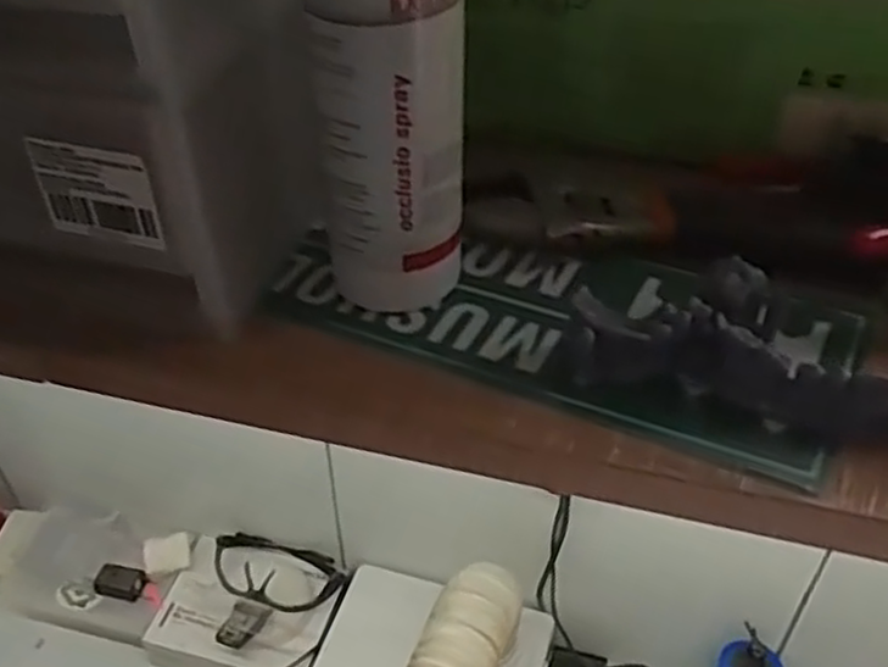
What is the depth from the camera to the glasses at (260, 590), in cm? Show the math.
Edges: (215, 546), (346, 582)
Real size across the line of sight: about 13.5 cm
Size in pixels = sqrt((346 - 215)^2 + (582 - 546)^2) = 136 px
Focal length: about 900 px
Depth = focal length * real size / size in pixels = 900 * 13.5 / 136 = 89.3 cm
